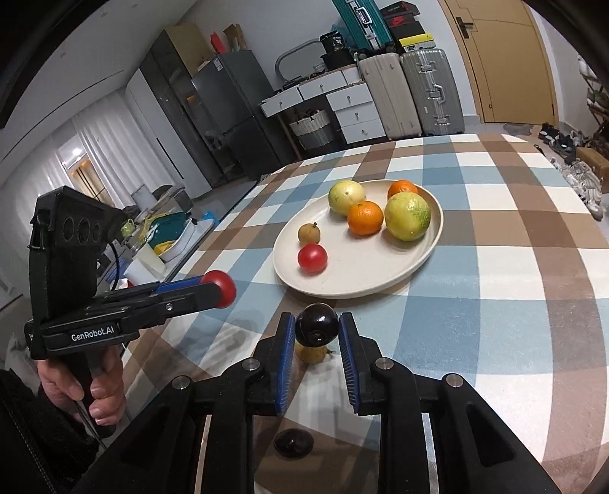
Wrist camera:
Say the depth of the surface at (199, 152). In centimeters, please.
About 290.9 cm.

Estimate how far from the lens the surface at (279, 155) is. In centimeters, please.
About 242.9 cm.

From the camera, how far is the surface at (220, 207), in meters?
About 2.646 m.

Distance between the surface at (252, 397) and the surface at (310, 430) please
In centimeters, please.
About 13.1 cm.

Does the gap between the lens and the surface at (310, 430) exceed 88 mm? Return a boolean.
True

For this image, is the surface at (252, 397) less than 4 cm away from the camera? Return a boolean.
False

